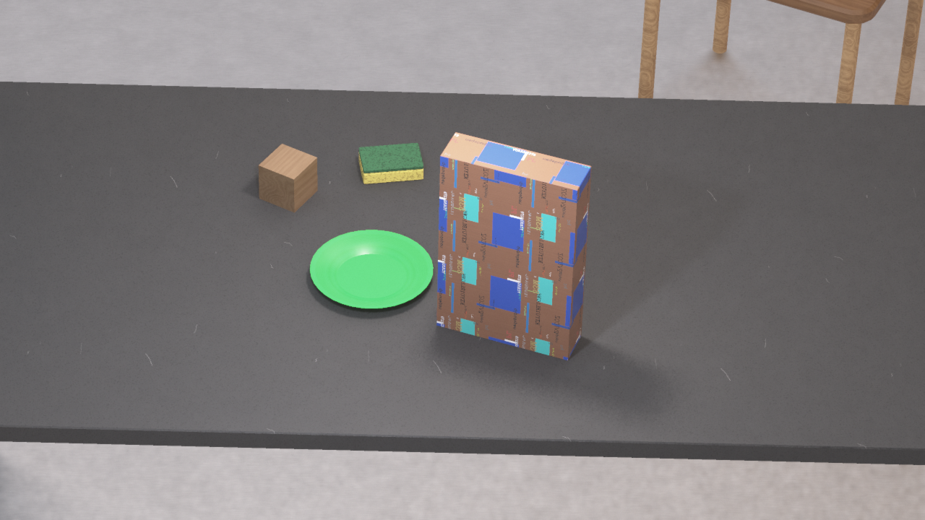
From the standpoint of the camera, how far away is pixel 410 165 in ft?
14.689

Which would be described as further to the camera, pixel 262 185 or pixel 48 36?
pixel 48 36

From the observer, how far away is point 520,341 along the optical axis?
420.6cm

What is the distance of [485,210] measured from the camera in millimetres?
4086

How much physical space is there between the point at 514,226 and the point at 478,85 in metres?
1.915

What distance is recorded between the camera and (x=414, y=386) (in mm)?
4148

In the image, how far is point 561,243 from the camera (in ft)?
13.360

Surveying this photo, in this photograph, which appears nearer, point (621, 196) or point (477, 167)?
point (477, 167)

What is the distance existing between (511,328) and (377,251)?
26.6cm

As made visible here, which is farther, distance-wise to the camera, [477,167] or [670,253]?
[670,253]

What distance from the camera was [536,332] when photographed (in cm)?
418.4

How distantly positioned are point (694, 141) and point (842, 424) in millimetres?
636

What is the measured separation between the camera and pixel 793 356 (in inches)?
165.83

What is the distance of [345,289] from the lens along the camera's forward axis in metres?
4.293

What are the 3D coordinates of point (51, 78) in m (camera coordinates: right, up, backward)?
(-0.792, 0.350, -5.965)

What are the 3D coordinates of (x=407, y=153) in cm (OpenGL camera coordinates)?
(-8.0, 15.5, -450.0)

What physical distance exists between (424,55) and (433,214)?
164.9 cm
